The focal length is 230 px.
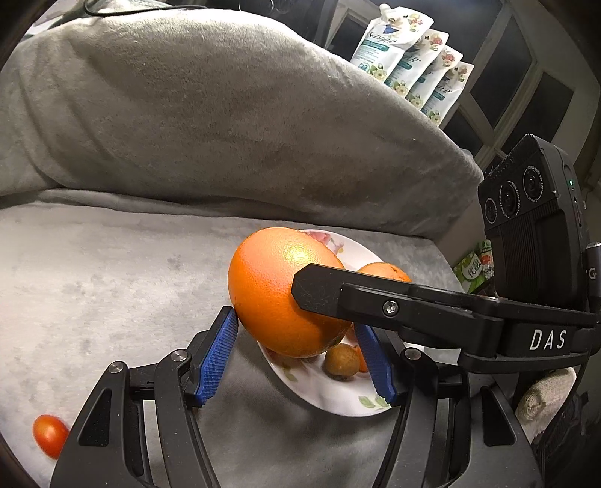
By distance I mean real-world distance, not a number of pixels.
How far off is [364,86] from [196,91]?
14.9 centimetres

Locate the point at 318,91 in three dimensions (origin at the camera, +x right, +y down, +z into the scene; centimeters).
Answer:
(1.9, -13.3, 16.0)

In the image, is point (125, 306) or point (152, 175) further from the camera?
point (152, 175)

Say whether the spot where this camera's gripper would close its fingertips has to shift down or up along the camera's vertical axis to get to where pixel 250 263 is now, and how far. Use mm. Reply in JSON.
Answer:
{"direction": "up", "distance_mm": 28}

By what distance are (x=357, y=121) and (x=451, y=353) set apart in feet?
1.007

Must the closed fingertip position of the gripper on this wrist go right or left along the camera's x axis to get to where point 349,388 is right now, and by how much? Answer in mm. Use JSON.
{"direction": "right", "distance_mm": 42}

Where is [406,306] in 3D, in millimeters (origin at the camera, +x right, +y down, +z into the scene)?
(35, 18, 65)

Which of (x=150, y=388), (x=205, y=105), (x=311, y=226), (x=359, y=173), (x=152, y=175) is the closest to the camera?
(x=150, y=388)

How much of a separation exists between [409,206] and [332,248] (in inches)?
7.17

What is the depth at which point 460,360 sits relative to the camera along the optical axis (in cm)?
4.9

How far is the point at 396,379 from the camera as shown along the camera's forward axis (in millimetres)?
64

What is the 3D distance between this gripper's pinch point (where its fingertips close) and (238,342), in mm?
63

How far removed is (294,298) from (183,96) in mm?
165

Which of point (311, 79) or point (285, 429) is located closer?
point (285, 429)

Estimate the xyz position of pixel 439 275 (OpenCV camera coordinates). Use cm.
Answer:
(25.8, 4.7, 35.7)

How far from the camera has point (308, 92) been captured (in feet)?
0.521

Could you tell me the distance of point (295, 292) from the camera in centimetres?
9.0

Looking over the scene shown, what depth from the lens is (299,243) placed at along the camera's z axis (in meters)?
0.113

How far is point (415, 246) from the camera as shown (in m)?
0.383

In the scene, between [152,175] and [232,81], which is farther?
[152,175]

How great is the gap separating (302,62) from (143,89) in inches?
4.99

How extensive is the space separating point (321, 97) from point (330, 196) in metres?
0.124

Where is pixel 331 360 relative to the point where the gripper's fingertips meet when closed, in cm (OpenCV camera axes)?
(2.7, 5.0, 2.8)

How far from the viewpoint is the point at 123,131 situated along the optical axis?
131mm

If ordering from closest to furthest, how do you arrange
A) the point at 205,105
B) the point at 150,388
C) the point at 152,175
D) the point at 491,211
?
the point at 150,388
the point at 491,211
the point at 205,105
the point at 152,175

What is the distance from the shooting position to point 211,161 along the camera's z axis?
0.184 m

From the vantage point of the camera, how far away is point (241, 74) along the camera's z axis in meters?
0.133
